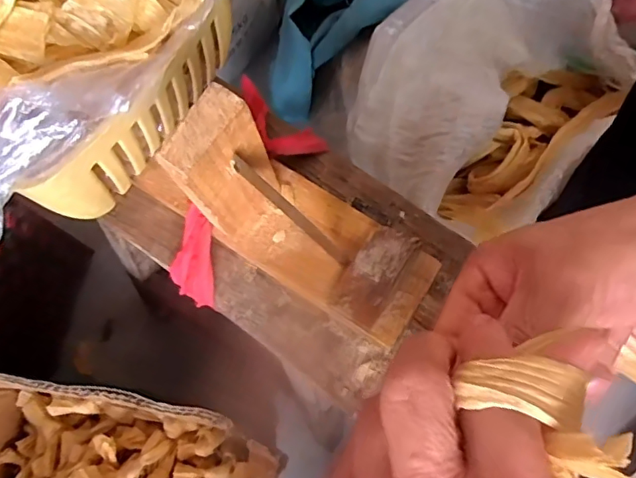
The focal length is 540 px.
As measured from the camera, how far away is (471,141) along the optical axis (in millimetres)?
396

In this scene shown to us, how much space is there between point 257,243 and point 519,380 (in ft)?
0.610

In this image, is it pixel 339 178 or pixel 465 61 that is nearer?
pixel 339 178

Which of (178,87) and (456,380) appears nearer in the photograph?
(456,380)

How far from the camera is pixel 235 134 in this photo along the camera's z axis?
0.236m

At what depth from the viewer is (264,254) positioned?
0.314 metres

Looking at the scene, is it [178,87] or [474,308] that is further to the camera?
[178,87]

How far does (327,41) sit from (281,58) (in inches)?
2.26

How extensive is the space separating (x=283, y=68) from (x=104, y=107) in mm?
421

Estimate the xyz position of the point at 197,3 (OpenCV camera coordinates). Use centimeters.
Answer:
(-5.8, -11.4, 26.0)

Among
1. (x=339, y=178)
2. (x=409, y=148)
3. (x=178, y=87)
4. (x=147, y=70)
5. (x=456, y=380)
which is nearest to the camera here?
(x=456, y=380)

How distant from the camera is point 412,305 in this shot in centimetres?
30.3

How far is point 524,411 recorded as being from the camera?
0.517ft

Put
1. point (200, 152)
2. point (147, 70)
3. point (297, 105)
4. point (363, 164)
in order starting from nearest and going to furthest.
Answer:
point (200, 152) < point (147, 70) < point (363, 164) < point (297, 105)

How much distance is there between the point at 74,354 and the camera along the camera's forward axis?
650 mm

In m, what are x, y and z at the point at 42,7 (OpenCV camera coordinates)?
(-0.128, -0.108, 0.250)

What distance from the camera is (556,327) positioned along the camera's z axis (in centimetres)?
19.6

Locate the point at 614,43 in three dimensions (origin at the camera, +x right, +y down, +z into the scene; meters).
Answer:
(0.281, -0.185, 0.509)

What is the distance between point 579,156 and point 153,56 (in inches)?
14.07

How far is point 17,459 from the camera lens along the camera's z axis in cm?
55.7

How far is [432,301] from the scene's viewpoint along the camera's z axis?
32.4 centimetres

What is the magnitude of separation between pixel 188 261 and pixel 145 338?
1.456 feet

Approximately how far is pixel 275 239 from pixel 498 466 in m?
0.192
